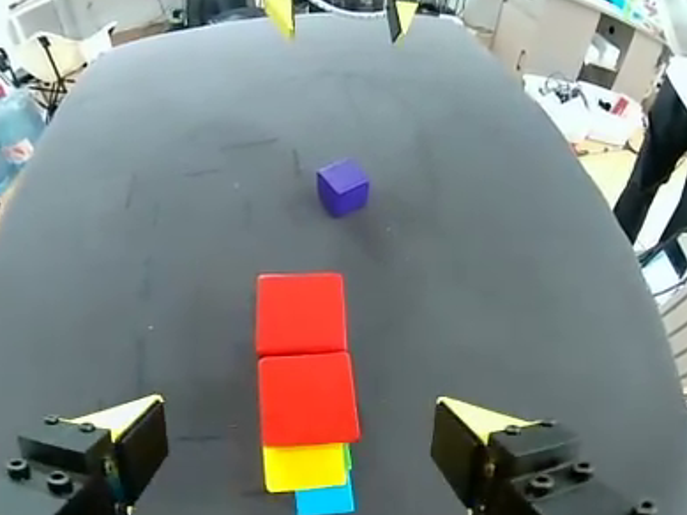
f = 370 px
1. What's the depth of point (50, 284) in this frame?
25.4 centimetres
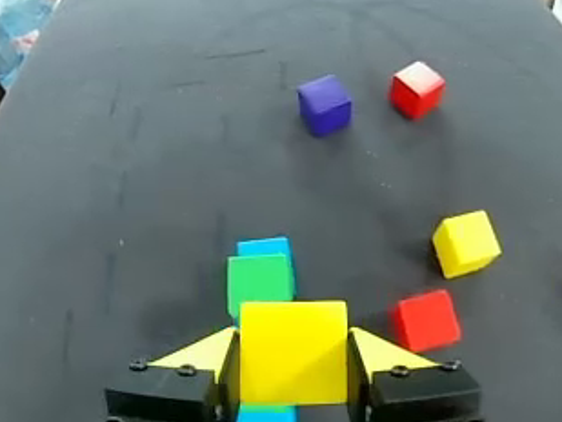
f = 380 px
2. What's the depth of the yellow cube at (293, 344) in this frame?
10.7 centimetres
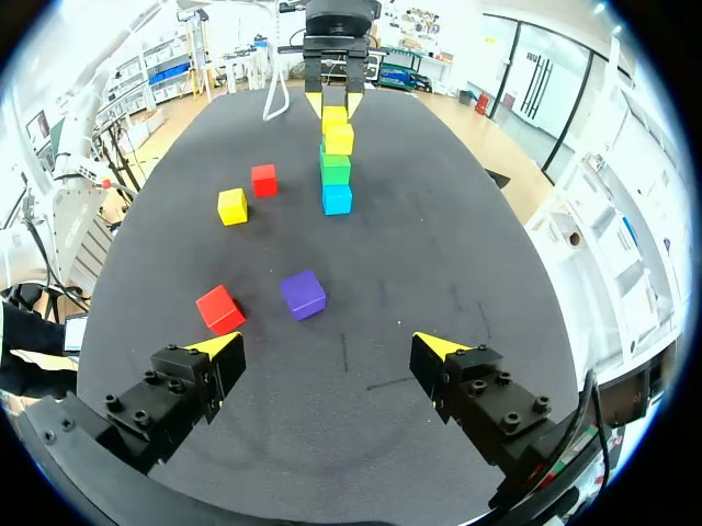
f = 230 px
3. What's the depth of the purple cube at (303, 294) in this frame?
18.7 centimetres
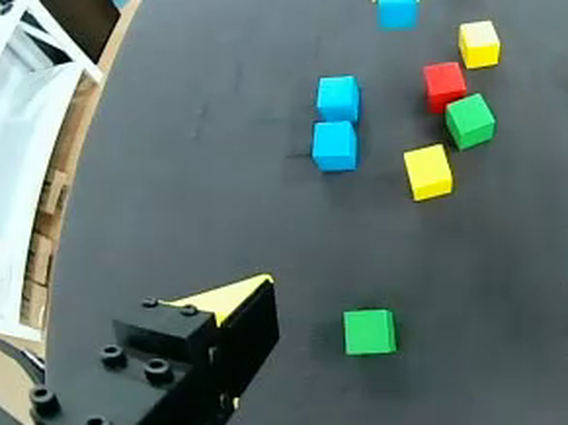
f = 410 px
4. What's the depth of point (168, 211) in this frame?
40.0 centimetres
